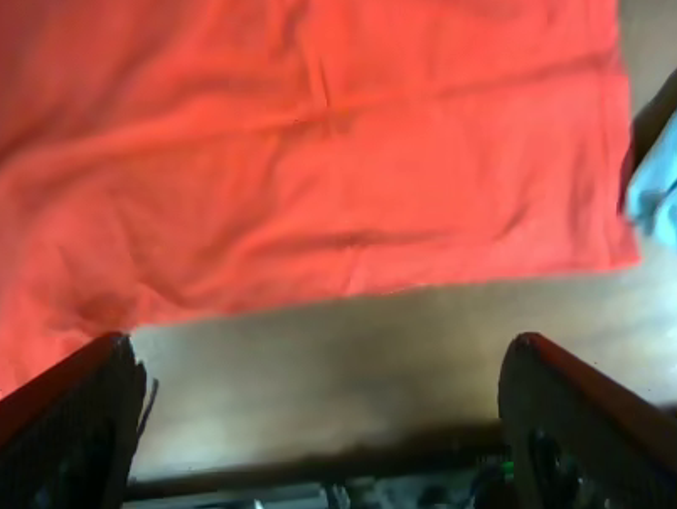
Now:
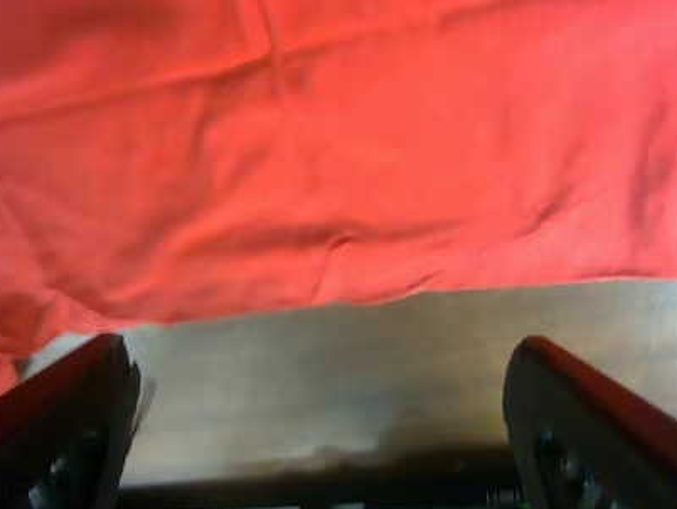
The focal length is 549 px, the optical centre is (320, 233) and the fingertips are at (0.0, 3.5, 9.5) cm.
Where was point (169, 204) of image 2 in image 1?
[241, 217]
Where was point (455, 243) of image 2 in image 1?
[450, 245]
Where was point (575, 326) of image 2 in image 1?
[539, 312]
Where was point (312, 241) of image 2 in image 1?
[347, 245]
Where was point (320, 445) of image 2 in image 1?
[339, 429]
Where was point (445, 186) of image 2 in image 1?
[443, 204]
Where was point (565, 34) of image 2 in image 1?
[518, 105]
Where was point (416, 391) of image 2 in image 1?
[417, 375]
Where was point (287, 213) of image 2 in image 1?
[329, 223]
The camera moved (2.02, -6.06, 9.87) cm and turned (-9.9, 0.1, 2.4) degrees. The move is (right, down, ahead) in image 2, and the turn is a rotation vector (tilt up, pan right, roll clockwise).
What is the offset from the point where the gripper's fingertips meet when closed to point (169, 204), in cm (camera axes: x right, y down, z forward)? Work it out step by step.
Match in image 1: (241, 217)
Lens distortion: small
With the camera's turn undone = (241, 217) rotated by (9.9, -0.1, -2.4) degrees = (236, 124)
Disparity in y = 124 - 204 = -80 px
Pixels from centre = 124 - 233 = -109 px
Depth = (focal length · move down - pixels from centre · move ahead) / disparity = (549 · (-6.06) - (-109) · 9.87) / (-80) = (-3326.94 - (-1075.83)) / (-80) = -2251.11 / (-80) = 28.1 cm
Right of the camera = (x - centre x) · depth / focal length = (169 - 320) · 28.1 / 549 = -7.7 cm
Down from the camera = (y - centre y) · depth / focal length = (204 - 233) · 28.1 / 549 = -1.5 cm
Offset = (right, down, depth) - fingertips = (-7.7, -1.5, 28.1) - (0.0, 3.5, 9.5) = (-7.7, -5.0, 18.6) cm
Between the fingers? no
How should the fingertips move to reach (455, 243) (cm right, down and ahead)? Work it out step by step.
Match in image 1: (450, 245)
Lens distortion: small
With the camera's turn undone = (450, 245) rotated by (9.9, -0.1, -2.4) degrees = (449, 144)
Disparity in y = 144 - 243 = -99 px
Pixels from centre = 144 - 233 = -89 px
Depth = (focal length · move down - pixels from centre · move ahead) / disparity = (549 · (-6.06) - (-89) · 9.87) / (-99) = (-3326.94 - (-878.43)) / (-99) = -2448.51 / (-99) = 24.7 cm
Right of the camera = (x - centre x) · depth / focal length = (455 - 320) · 24.7 / 549 = 6.1 cm
Down from the camera = (y - centre y) · depth / focal length = (243 - 233) · 24.7 / 549 = 0.4 cm
Offset = (right, down, depth) - fingertips = (6.1, 0.4, 24.7) - (0.0, 3.5, 9.5) = (6.1, -3.1, 15.2) cm
Between the fingers? no
